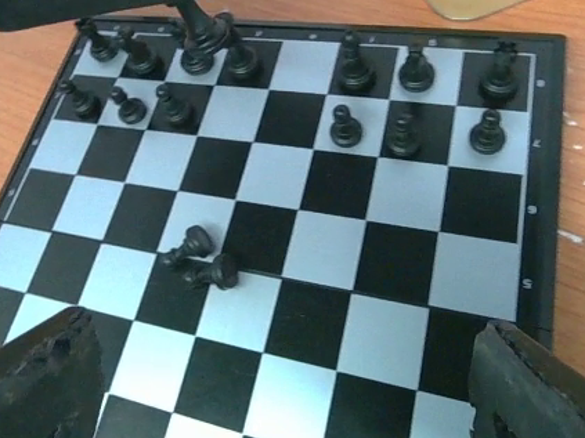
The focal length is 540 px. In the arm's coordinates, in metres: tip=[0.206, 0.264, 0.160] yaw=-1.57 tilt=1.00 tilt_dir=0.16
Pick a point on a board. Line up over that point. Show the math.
Board: at (318, 372)
Where the gripper would land: (374, 397)
Gap right in the image ~ -0.021 m
Gap up in the image ~ 0.010 m
Image right, in the arm's axes = (cos(yaw), sin(yaw)) = (cos(-1.57), sin(-1.57)) = (0.001, -1.000)
Image up, in the arm's axes = (-sin(yaw), cos(yaw)) = (1.000, 0.001)
Move = gap right * image right + gap up * image up = -0.021 * (0.001, -1.000) + 0.010 * (1.000, 0.001) = (0.010, 0.021) m
New position = tip + move = (0.206, 0.264) + (0.010, 0.021) = (0.216, 0.285) m
Length of the move = sqrt(0.010**2 + 0.021**2) = 0.023 m
Lined up before the move (within 0.02 m)? 0.023 >= 0.02, so no
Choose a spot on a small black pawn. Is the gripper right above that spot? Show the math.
Small black pawn: at (487, 136)
Where the gripper would land: (374, 397)
Gap right in the image ~ 0.058 m
Gap up in the image ~ 0.103 m
Image right, in the arm's axes = (cos(yaw), sin(yaw)) = (cos(-1.57), sin(-1.57)) = (0.001, -1.000)
Image up, in the arm's axes = (-sin(yaw), cos(yaw)) = (1.000, 0.001)
Move = gap right * image right + gap up * image up = 0.058 * (0.001, -1.000) + 0.103 * (1.000, 0.001) = (0.103, -0.058) m
New position = tip + move = (0.206, 0.264) + (0.103, -0.058) = (0.309, 0.206) m
Length of the move = sqrt(0.103**2 + (-0.058)**2) = 0.118 m
Lined up (within 0.02 m)? 0.118 >= 0.02, so no
